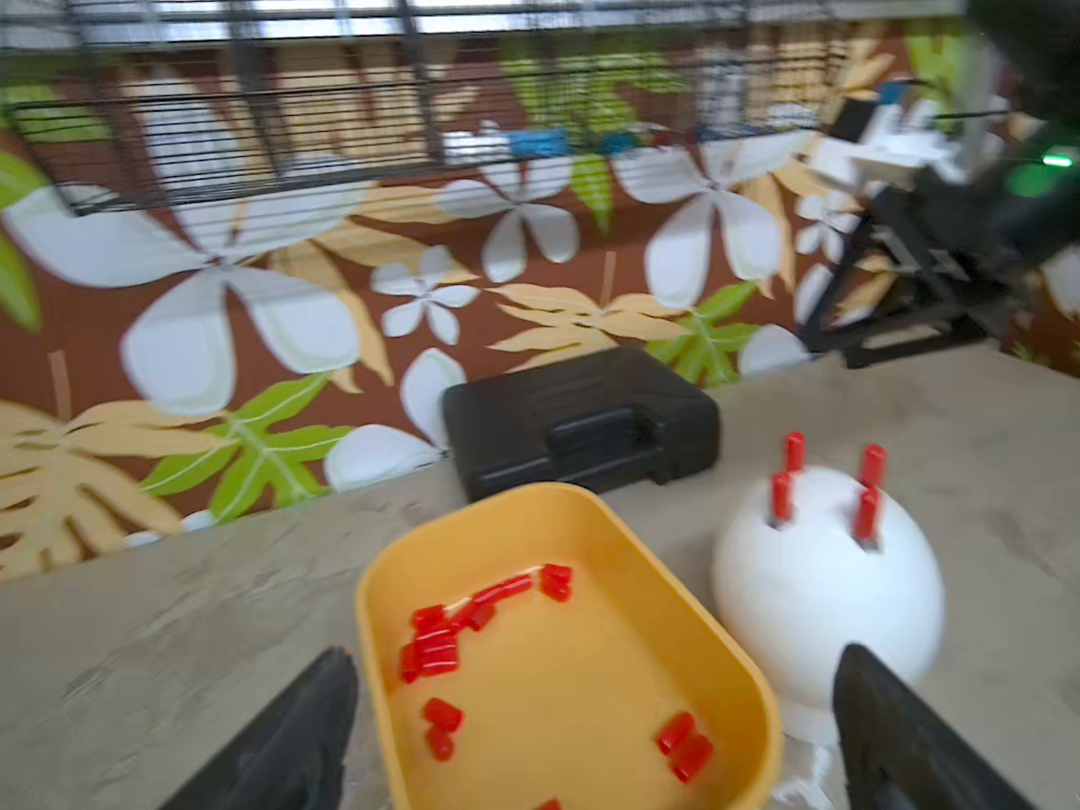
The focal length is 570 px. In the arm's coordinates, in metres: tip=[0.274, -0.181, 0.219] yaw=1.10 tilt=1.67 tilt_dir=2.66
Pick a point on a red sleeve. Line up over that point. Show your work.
Red sleeve: at (866, 514)
Where the gripper would land: below the picture
Gap right in the picture ~ 0.119 m
Gap up in the picture ~ 0.154 m
Picture right, in the arm's axes = (cos(yaw), sin(yaw)) = (cos(1.10), sin(1.10)) = (0.454, 0.891)
Picture up, in the arm's axes = (-sin(yaw), cos(yaw)) = (-0.891, 0.454)
Move = gap right * picture right + gap up * picture up = 0.119 * (0.454, 0.891) + 0.154 * (-0.891, 0.454) = (-0.083, 0.176) m
Goal = tip + move = (0.274, -0.181) + (-0.083, 0.176) = (0.191, -0.005) m
Distance to move = sqrt((-0.083)**2 + 0.176**2) = 0.195 m
Lined up before the move (within 0.02 m)? 0.195 >= 0.02, so no
